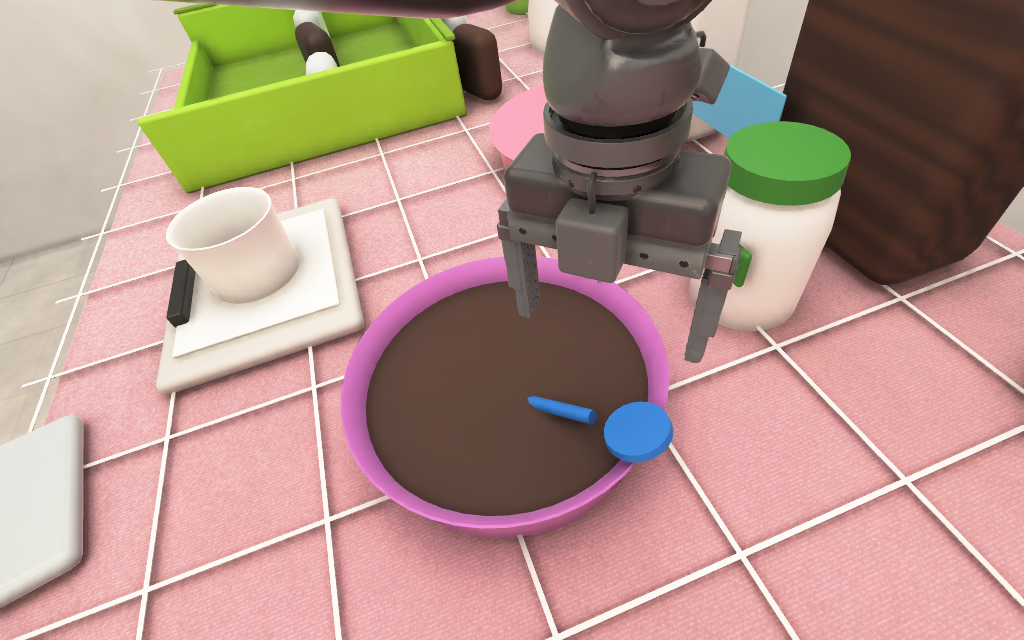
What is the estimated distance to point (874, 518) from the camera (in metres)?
0.388

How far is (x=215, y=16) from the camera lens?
115.7 centimetres

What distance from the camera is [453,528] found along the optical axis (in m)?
0.416

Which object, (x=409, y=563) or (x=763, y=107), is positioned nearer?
(x=409, y=563)

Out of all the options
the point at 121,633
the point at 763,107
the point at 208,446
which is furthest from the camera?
the point at 763,107

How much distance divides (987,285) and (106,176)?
2697 mm

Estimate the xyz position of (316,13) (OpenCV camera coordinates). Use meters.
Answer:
(-0.399, -0.625, 1.023)

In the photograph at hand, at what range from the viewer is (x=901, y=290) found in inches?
21.00

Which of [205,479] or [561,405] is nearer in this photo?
[561,405]

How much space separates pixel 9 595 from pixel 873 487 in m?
0.709

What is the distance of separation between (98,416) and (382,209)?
0.425m

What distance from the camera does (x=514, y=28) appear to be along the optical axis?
46.97 inches

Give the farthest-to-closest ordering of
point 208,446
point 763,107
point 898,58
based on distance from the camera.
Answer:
point 763,107 > point 208,446 > point 898,58

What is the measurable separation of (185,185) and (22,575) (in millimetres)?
619

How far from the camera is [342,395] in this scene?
0.444 m

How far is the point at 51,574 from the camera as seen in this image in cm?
42.1

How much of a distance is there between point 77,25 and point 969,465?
8.299 ft

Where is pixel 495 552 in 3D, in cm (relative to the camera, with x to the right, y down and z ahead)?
(-1.3, 18.7, 40.4)

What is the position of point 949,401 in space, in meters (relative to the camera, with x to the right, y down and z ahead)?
(0.388, 0.072, 0.444)

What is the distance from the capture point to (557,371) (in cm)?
46.5

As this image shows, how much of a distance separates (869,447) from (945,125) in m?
0.273

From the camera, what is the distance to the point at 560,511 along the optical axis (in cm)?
35.4
